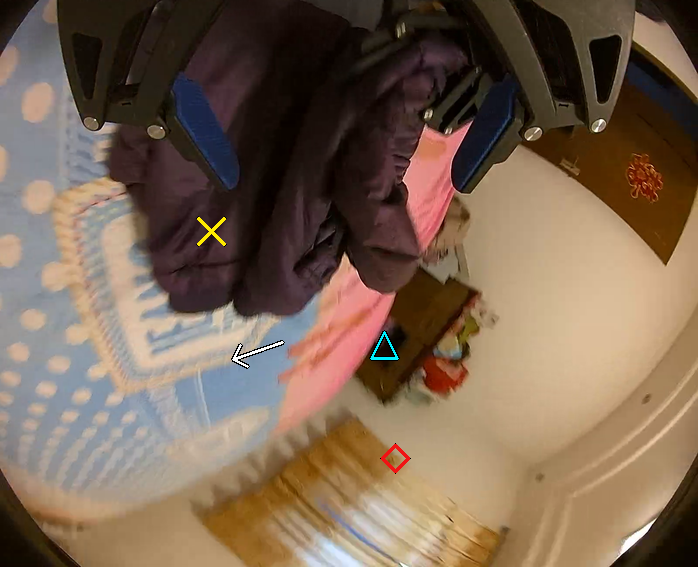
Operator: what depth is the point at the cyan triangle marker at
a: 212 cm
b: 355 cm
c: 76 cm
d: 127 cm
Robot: a
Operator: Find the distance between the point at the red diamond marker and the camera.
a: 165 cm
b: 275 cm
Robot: a
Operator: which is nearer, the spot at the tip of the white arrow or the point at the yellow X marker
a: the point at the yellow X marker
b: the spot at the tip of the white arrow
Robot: a
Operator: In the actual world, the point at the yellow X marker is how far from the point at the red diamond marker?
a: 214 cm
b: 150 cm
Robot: a
